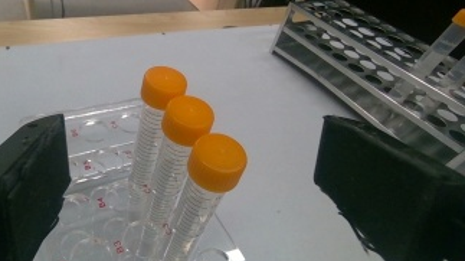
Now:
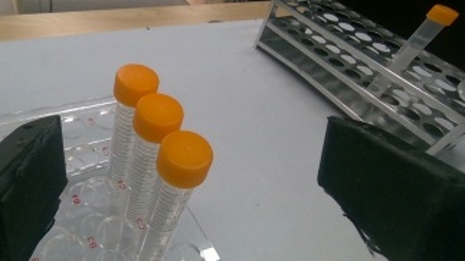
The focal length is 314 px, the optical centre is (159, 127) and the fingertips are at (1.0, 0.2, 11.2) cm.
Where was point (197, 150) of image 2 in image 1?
[232, 153]
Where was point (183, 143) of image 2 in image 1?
[217, 146]
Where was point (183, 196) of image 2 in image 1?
[214, 201]
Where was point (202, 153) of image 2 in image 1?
[236, 156]
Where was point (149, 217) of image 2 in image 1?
[175, 221]
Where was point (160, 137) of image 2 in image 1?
[192, 140]
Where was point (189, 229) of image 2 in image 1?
[216, 236]
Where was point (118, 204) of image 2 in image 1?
[140, 208]
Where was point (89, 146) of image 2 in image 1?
[113, 149]
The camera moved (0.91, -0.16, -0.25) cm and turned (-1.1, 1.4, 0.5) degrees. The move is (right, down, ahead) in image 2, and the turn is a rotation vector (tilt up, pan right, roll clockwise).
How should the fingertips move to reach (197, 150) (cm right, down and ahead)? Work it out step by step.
Same point in image 1: (232, 153)
Lens distortion: small
Without the rotation = (232, 153) rotated by (1.1, -1.4, -0.5) degrees = (224, 146)
Shift in x = 224 − 197 = 27 px
Pixels from centre = 224 − 159 = 65 px
Depth = (focal length × move right − pixels from centre × move ahead) / shift = (314 × 0.91 − 65 × (-0.25)) / 27 = (285.74 − (-16.25)) / 27 = 301.99 / 27 = 11.2 cm
Right of the camera = (x − centre x) × depth / focal length = (197 − 159) × 11.2 / 314 = 1.4 cm
Down from the camera = (y − centre y) × depth / focal length = (150 − 127) × 11.2 / 314 = 0.8 cm
Offset = (right, down, depth) − fingertips = (1.4, 0.8, 11.2) − (1.0, 0.2, 11.2) = (0.4, 0.6, 0.0) cm
Between the fingers? yes
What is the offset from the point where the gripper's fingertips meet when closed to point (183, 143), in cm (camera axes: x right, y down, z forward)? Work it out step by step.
Same point in image 1: (217, 146)
Lens distortion: small
Without the rotation = (217, 146) rotated by (1.1, -1.4, -0.5) degrees = (209, 139)
Shift in x = 209 − 183 = 26 px
Pixels from centre = 209 − 159 = 50 px
Depth = (focal length × move right − pixels from centre × move ahead) / shift = (314 × 0.91 − 50 × (-0.25)) / 26 = (285.74 − (-12.5)) / 26 = 298.24 / 26 = 11.5 cm
Right of the camera = (x − centre x) × depth / focal length = (183 − 159) × 11.5 / 314 = 0.9 cm
Down from the camera = (y − centre y) × depth / focal length = (143 − 127) × 11.5 / 314 = 0.6 cm
Offset = (right, down, depth) − fingertips = (0.9, 0.6, 11.5) − (1.0, 0.2, 11.2) = (-0.1, 0.4, 0.3) cm
Between the fingers? yes
